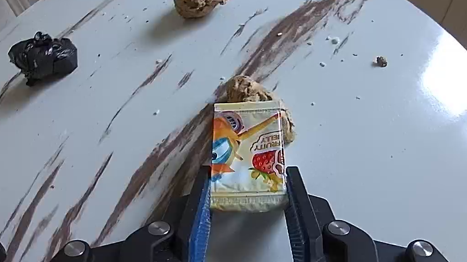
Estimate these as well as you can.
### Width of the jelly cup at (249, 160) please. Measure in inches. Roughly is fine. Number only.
1

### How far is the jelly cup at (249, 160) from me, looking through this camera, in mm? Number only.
111

